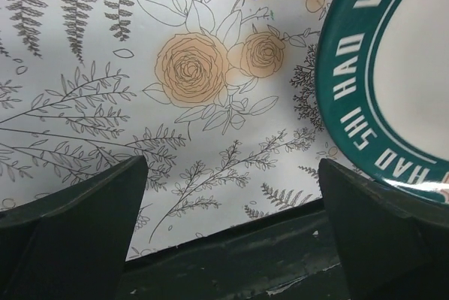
Q1. How far from the tips of my gripper is the green-rimmed plate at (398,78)? Use cm. A rough figure will do.
A1. ~9cm.

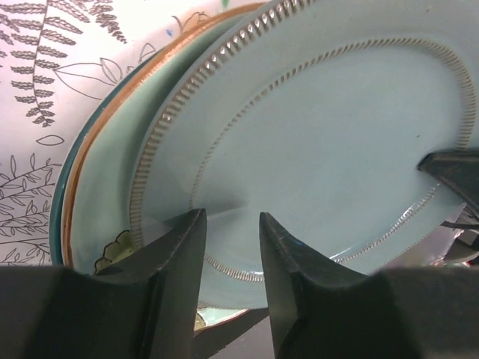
Q2. How far from the tips of my gripper is the plate at (304,120)? Use cm. A rough figure will do.
A2. ~6cm.

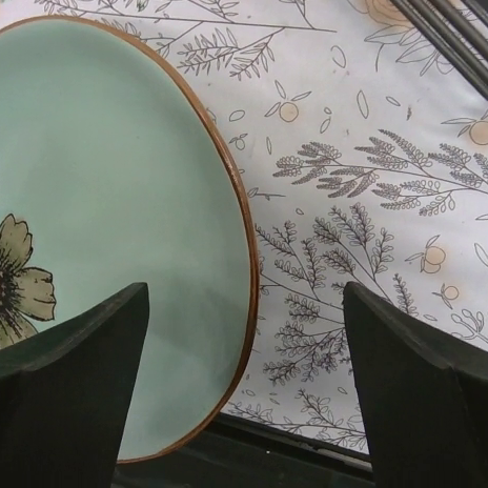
Q3. How far from the tips of my gripper is the teal plate at (79,157)? Use cm. A rough figure will do.
A3. ~10cm.

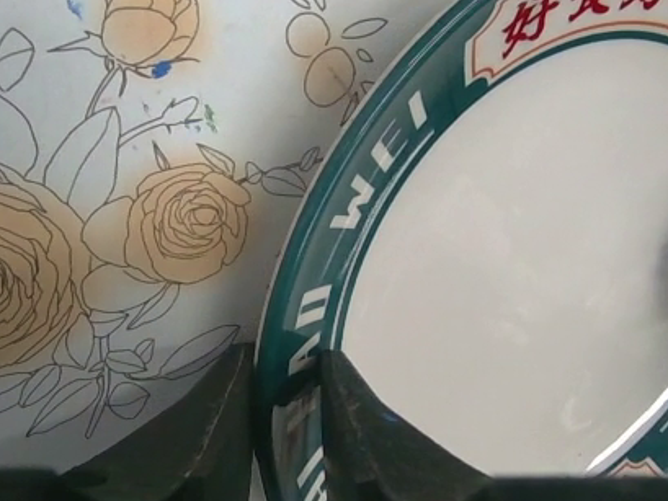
Q4. How far from the tips of my gripper is the plate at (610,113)? Use cm. A rough figure will do.
A4. ~11cm.

